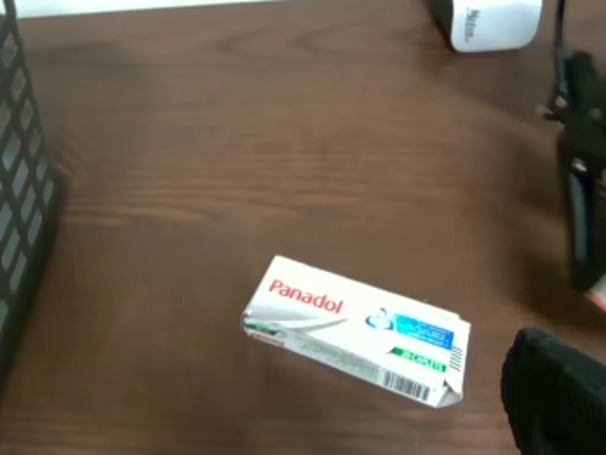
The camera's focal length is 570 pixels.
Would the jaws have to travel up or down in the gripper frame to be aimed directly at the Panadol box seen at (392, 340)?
Down
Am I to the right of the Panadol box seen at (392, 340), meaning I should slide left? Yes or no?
No
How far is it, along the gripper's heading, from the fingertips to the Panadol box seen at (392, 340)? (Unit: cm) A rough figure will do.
18 centimetres
